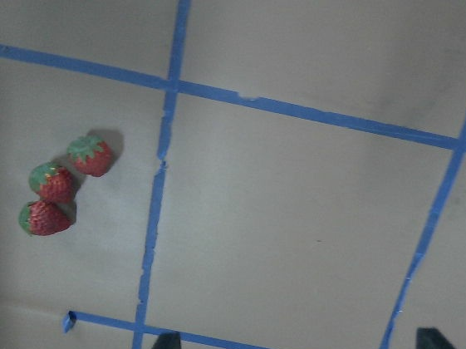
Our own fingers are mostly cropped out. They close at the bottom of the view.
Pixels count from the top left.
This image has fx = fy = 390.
Tell me if the strawberry seen at (89, 153) is further right than the fingers.

No.

Along the gripper's forward direction, how far do the fingertips have left to the strawberry seen at (89, 153)?

About 5.8 inches.

Gripper vs the strawberry seen at (89, 153) in the camera picture: move up or move down to point straight at it?

Up.

